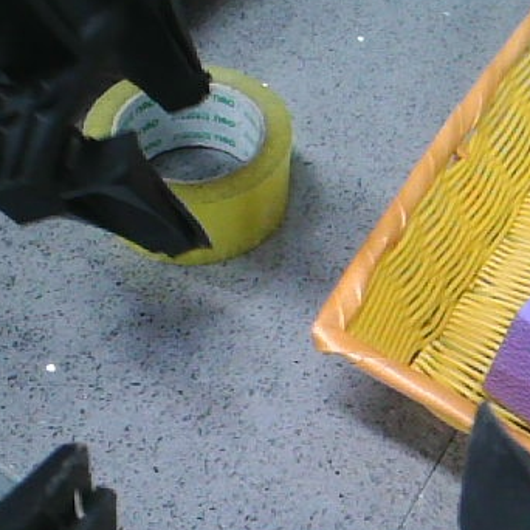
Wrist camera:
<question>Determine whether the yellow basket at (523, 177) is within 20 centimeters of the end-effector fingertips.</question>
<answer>no</answer>
